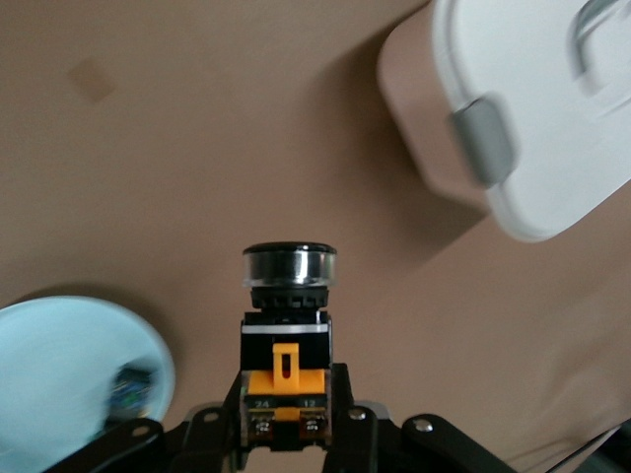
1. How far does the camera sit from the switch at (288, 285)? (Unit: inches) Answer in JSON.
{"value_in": 4.8}
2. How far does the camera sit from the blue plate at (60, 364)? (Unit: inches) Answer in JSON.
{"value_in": 14.0}
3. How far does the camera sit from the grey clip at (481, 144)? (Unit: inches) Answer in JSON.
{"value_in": 10.9}
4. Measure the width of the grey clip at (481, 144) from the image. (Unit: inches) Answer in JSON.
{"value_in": 1.4}
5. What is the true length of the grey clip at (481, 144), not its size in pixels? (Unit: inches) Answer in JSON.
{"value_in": 2.5}
